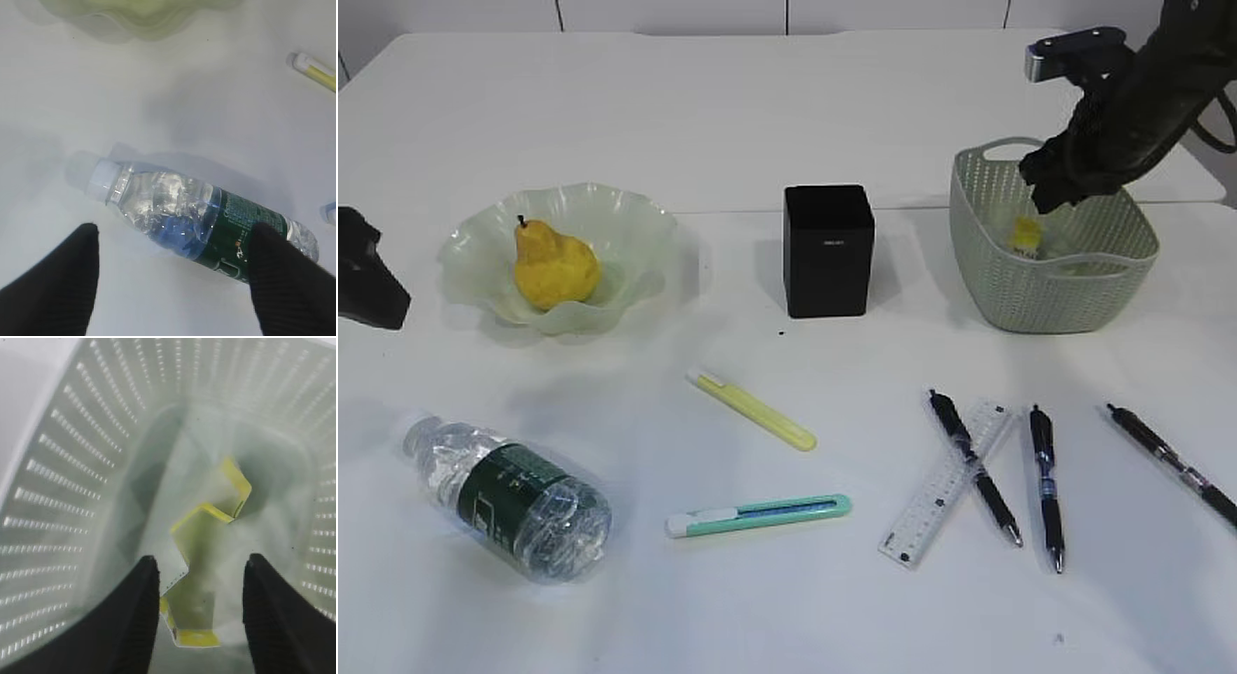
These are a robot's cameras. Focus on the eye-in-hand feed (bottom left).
Query: fingertips to the waste paper located at (204, 546), forward component along the gripper's axis only? Measure in millimeters. Reply in plain English.
Result: The approach-axis offset between the TCP and the waste paper located at (204, 546) is 82 millimetres.
Query: left/right distance from the fingertips to the waste paper located at (204, 546)
Measure in millimeters. Reply in plain English.
Result: The lateral move that lines the hand up with the waste paper located at (204, 546) is 5 millimetres right.
